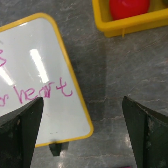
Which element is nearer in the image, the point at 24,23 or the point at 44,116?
the point at 24,23

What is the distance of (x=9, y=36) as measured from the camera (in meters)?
0.19

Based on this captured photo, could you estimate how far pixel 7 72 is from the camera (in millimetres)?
210

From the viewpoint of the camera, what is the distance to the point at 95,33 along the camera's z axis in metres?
0.31

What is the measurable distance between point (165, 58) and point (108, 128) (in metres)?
0.18

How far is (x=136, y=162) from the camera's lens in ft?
0.36

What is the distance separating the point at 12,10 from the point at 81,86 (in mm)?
298

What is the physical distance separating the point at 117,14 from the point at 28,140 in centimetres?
25.0

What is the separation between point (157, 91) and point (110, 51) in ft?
0.41

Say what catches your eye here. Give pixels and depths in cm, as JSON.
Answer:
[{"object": "words", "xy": [40, 92], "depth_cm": 21.8}]

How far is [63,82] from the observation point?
20.7 cm

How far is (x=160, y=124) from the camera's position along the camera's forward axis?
3.05 inches

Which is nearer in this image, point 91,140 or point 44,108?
point 44,108

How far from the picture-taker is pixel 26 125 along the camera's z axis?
4.14 inches

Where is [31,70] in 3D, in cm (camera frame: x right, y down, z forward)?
(-7.9, -2.1, 20.4)

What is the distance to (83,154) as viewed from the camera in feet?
0.88

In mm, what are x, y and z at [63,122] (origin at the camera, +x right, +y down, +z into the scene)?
(-35, 68, 238)

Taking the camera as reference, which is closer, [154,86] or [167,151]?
[167,151]
